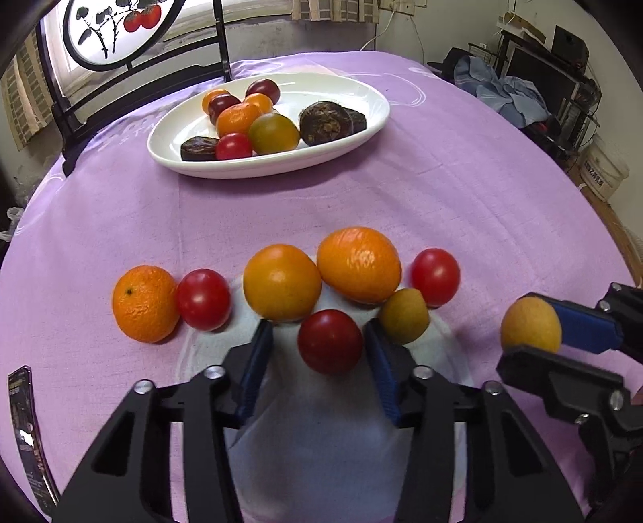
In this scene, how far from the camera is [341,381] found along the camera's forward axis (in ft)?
0.361

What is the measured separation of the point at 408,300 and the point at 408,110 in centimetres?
27.3

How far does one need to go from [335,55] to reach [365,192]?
1.510ft

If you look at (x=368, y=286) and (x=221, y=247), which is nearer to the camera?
(x=368, y=286)

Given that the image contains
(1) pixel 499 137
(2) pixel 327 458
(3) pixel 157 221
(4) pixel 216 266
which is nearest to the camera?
(2) pixel 327 458

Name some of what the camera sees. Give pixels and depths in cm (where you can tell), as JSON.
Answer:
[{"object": "dark packet", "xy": [28, 423]}, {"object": "red tomato", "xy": [330, 341], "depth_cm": 9.8}, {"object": "yellow fruit", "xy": [531, 325]}, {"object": "yellow-green fruit", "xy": [404, 316], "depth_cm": 10.3}, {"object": "white oval plate", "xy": [362, 137], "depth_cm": 16.2}]

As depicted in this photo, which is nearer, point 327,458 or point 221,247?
point 327,458

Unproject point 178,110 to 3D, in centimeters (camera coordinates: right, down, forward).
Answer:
(-17.2, -19.1, 22.5)

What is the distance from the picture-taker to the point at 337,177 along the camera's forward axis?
18.5 centimetres

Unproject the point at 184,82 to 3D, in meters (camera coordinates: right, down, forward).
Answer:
(-0.231, -0.316, 0.295)

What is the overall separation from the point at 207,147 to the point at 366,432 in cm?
21.2

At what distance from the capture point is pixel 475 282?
0.447 feet

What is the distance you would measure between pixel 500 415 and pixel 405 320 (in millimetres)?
60

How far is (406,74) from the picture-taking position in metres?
0.338

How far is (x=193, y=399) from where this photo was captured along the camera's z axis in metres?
0.061

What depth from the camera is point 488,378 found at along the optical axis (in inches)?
4.09

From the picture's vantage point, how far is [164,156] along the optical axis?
0.174 m

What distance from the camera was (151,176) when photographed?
7.72 inches
